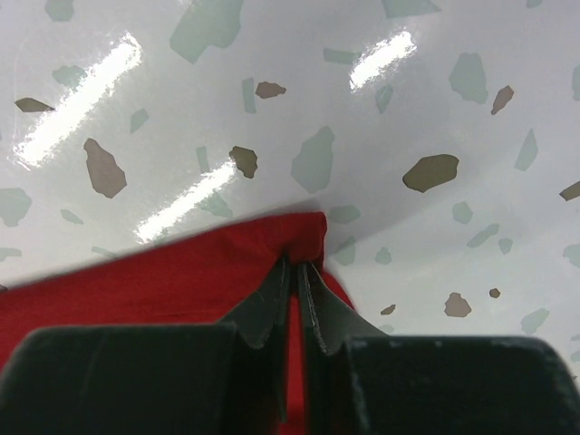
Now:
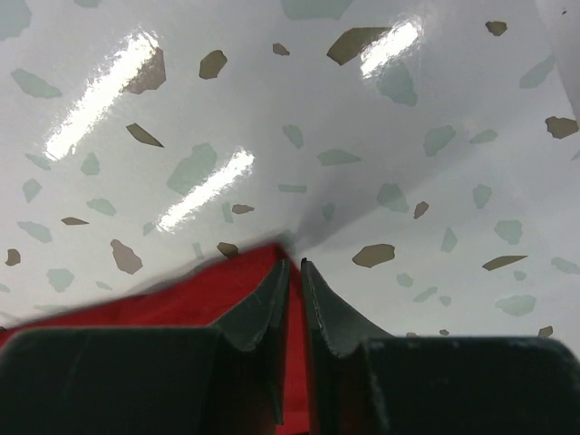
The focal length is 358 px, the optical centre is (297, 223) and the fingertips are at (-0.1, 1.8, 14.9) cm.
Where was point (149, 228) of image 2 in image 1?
[140, 120]
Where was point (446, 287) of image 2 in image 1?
[510, 225]
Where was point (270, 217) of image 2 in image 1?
[306, 105]
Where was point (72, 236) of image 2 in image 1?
[30, 132]
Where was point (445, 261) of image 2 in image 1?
[517, 184]
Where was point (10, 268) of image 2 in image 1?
out of view
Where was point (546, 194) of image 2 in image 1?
out of view
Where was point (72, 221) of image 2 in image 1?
[30, 105]
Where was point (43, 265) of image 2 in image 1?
out of view
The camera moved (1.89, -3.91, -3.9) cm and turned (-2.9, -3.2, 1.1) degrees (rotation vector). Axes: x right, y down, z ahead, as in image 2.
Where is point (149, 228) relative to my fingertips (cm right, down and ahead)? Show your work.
Match in image 1: (140, 120)
Lens distortion: small
Without the rotation = (140, 120) rotated by (2.9, 3.2, -1.1) degrees = (159, 106)
Disparity in y = 106 - 228 = -122 px
Pixels from centre = 106 - 223 = -117 px
Depth = (focal length * move down - pixels from centre * move ahead) / disparity = (358 * (-3.91) - (-117) * (-3.9)) / (-122) = (-1399.78 - 456.3) / (-122) = -1856.08 / (-122) = 15.2 cm
Right of the camera = (x - centre x) * depth / focal length = (149 - 297) * 15.2 / 358 = -6.3 cm
Down from the camera = (y - centre y) * depth / focal length = (228 - 223) * 15.2 / 358 = 0.2 cm
From the fingertips = (right, down, depth) - fingertips = (-6.3, 0.2, 15.2) - (-0.1, 1.8, 14.9) = (-6.2, -1.6, 0.3) cm
If I closed now, would that point be between the fingertips? no
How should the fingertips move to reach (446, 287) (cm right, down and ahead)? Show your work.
Match in image 1: (510, 225)
Lens distortion: small
Without the rotation = (510, 225) rotated by (2.9, 3.2, -1.1) degrees = (538, 202)
Disparity in x = 538 - 446 = 92 px
Pixels from centre = 538 - 297 = 241 px
Depth = (focal length * move right - pixels from centre * move ahead) / disparity = (358 * 1.89 - 241 * (-3.9)) / 92 = (676.62 - (-939.9)) / 92 = 1616.52 / 92 = 17.6 cm
Right of the camera = (x - centre x) * depth / focal length = (446 - 297) * 17.6 / 358 = 7.3 cm
Down from the camera = (y - centre y) * depth / focal length = (287 - 223) * 17.6 / 358 = 3.1 cm
From the fingertips = (right, down, depth) - fingertips = (7.3, 3.1, 17.6) - (-0.1, 1.8, 14.9) = (7.4, 1.3, 2.7) cm
If I closed now, would that point be between the fingertips? no
